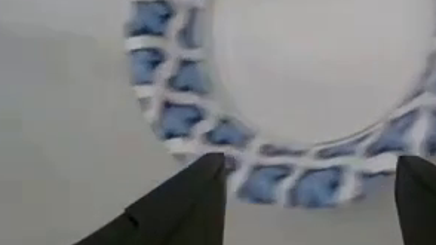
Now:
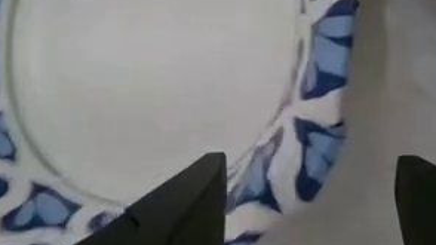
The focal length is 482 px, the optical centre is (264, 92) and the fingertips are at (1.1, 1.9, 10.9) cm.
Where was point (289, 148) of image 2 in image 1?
[423, 124]
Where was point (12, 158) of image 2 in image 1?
[209, 95]
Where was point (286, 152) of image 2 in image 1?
[421, 126]
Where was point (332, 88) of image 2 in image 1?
out of view
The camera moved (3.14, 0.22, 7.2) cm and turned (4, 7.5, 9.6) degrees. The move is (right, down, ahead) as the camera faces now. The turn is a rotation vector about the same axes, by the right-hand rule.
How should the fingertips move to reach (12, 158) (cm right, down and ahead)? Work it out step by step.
Match in image 1: (209, 95)
Lens distortion: small
Corrected for the turn = (209, 95) rotated by (-4, -7.5, -9.6) degrees = (148, 144)
Shift in x = 148 − 12 = 136 px
Pixels from centre = 148 − 264 = -116 px
Depth = (focal length × move right − pixels from centre × move ahead) ÷ shift = (482 × 3.14 − (-116) × 7.2) ÷ 136 = (1513.48 − (-835.2)) ÷ 136 = 2348.68 ÷ 136 = 17.3 cm
Right of the camera = (x − centre x) × depth ÷ focal length = (12 − 264) × 17.3 ÷ 482 = -9.0 cm
Down from the camera = (y − centre y) × depth ÷ focal length = (158 − 92) × 17.3 ÷ 482 = 2.4 cm
Offset = (right, down, depth) − fingertips = (-9.0, 2.4, 17.3) − (1.1, 1.9, 10.9) = (-10.1, 0.5, 6.4) cm
Between the fingers? no
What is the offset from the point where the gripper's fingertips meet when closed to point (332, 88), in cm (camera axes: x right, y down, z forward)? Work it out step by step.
Match in image 1: out of view, so can't triangulate
Depth by eye ≈ 11.5 cm
Right of the camera = (x − centre x) × depth ÷ focal length = (332 − 264) × 11.5 ÷ 482 = 1.6 cm
Down from the camera = (y − centre y) × depth ÷ focal length = (88 − 92) × 11.5 ÷ 482 = -0.1 cm
Offset = (right, down, depth) − fingertips = (1.6, -0.1, 11.5) − (1.1, 1.9, 10.9) = (0.5, -2.0, 0.6) cm
Between the fingers? maybe
